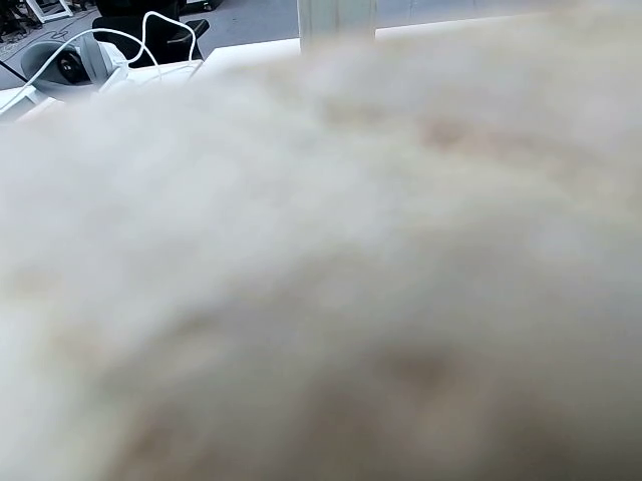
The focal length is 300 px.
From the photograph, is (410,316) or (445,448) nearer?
(445,448)

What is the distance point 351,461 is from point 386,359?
0.037 meters

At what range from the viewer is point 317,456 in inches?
4.11

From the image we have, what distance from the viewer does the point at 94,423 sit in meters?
0.135

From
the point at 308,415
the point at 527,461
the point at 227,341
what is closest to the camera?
the point at 527,461

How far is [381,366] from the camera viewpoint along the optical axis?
0.387 feet

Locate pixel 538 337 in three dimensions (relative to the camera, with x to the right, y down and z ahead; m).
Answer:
(0.079, 0.028, 0.114)

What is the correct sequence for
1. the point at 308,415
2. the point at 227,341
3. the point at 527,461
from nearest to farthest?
the point at 527,461 < the point at 308,415 < the point at 227,341

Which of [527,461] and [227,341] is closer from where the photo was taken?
[527,461]

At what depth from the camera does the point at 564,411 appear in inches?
3.85

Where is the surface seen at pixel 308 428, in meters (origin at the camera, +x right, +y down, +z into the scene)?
(-0.007, 0.060, 0.110)

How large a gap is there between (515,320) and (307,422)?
3.49 inches

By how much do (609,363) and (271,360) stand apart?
0.123 metres

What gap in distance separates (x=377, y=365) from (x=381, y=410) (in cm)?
1.6

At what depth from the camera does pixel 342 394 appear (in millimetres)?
114

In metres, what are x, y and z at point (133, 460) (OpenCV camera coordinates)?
(-0.078, 0.080, 0.123)

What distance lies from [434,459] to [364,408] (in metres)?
0.026

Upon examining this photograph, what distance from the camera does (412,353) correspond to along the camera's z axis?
0.389 feet

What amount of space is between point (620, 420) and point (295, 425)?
105mm

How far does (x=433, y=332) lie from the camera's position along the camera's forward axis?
12.2 cm

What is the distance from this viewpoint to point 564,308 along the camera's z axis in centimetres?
11.9

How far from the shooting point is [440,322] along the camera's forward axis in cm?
12.4
